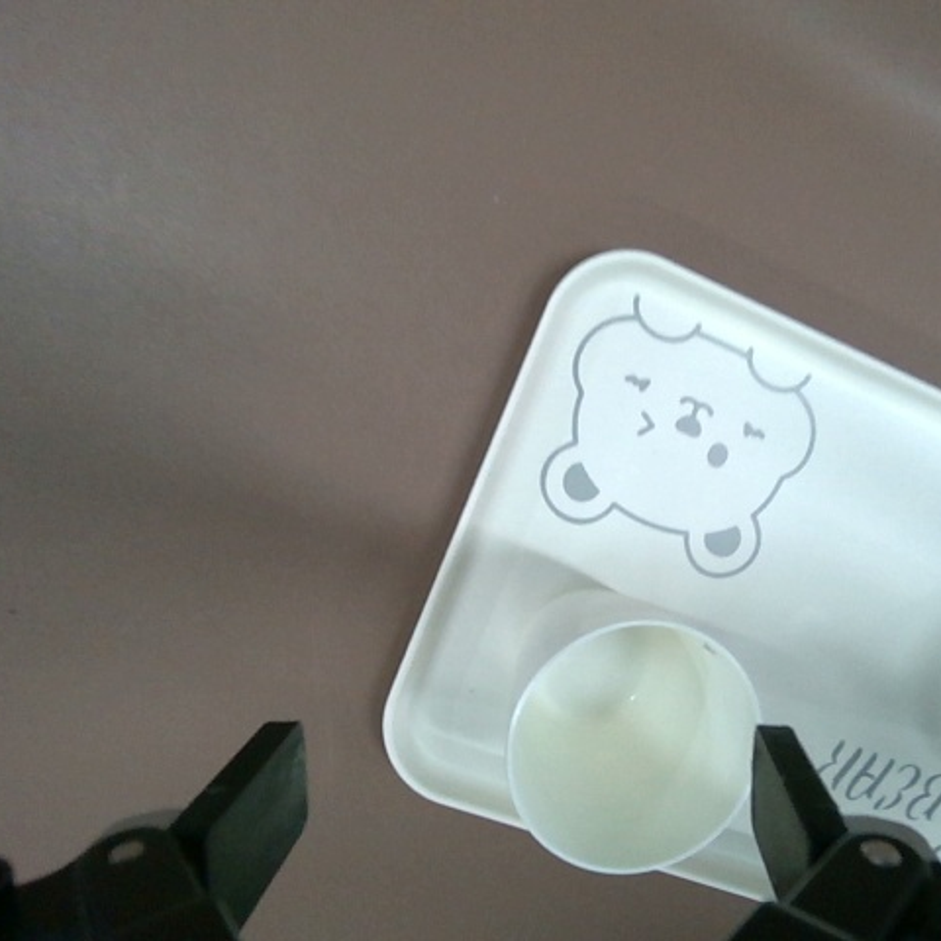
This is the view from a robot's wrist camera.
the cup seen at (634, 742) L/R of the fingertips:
Right
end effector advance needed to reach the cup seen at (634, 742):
11 cm
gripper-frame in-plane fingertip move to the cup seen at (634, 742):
3 cm to the right / 5 cm down
